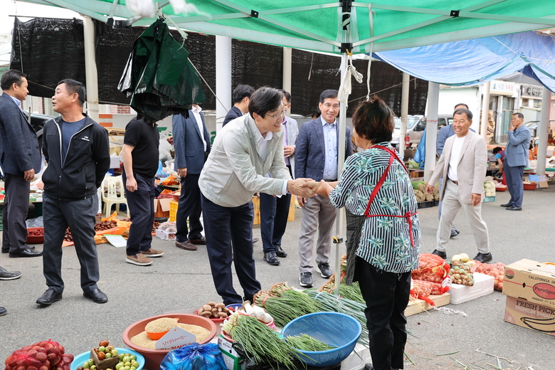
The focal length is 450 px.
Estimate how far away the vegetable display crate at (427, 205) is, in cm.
1008.6
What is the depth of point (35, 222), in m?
6.836
